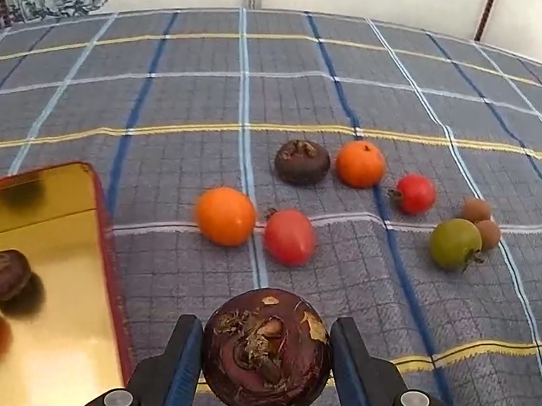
After mirroring the image left-to-right, which would appear higher, the orange fruit located at (226, 216) or the dark mangosteen?
[A] the dark mangosteen [B] the orange fruit
[B] the orange fruit

Considering only the dark mangosteen and the orange fruit located at (226, 216), is the orange fruit located at (226, 216) in the background or the foreground?
[A] the foreground [B] the background
[B] the background

Adding atmospheric haze in post, where far objects fade toward gray, which of the dark mangosteen or the green fruit located at (454, 243) would keep more of its original color?
[A] the green fruit [B] the dark mangosteen
[B] the dark mangosteen

Would the gold tin located at (62, 366) get closer to the centre if the camera's view shifted right?
[A] yes [B] no
[B] no

Which has less clearance from the photo's bottom edge, the red tomato located at (290, 237) or the dark mangosteen?
[A] the red tomato [B] the dark mangosteen
[B] the dark mangosteen

Wedging a spacer between the green fruit located at (454, 243) and the dark mangosteen, should it be placed just right or left of the green fruit located at (454, 243) in the image?
[A] left [B] right
[A] left

